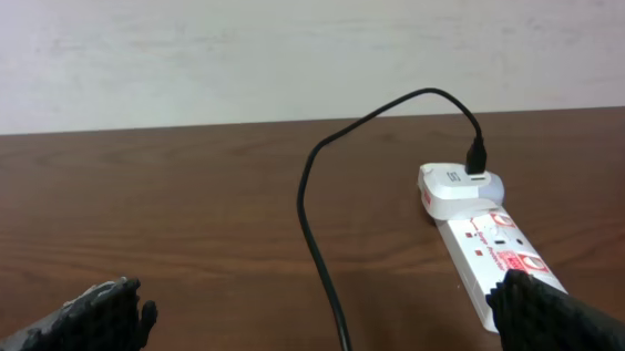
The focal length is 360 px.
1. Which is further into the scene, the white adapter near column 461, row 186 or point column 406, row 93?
point column 406, row 93
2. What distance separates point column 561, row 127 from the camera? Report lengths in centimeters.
54.6 centimeters
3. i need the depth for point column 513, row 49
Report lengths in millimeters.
567 millimeters
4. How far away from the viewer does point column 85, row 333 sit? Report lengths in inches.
3.0 inches
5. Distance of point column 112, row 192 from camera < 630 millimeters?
yes
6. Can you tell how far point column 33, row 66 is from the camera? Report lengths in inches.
22.7 inches
